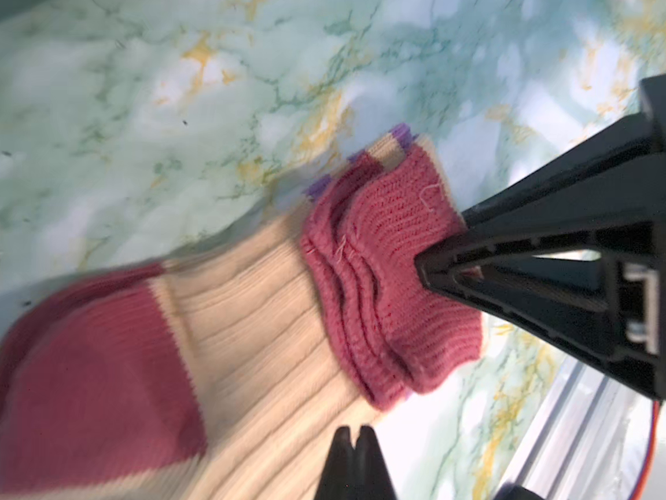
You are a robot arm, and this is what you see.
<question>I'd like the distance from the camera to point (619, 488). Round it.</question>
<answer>It's roughly 25 centimeters from the lens.</answer>
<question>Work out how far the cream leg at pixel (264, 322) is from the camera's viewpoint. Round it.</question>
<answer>Close to 13 centimeters.</answer>
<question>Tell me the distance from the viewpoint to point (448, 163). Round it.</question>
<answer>The depth is 17 centimeters.</answer>
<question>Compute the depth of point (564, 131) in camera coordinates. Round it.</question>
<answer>Roughly 22 centimeters from the viewpoint.</answer>
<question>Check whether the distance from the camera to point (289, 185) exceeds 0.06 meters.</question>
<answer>yes</answer>
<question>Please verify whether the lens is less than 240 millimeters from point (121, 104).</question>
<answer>yes</answer>
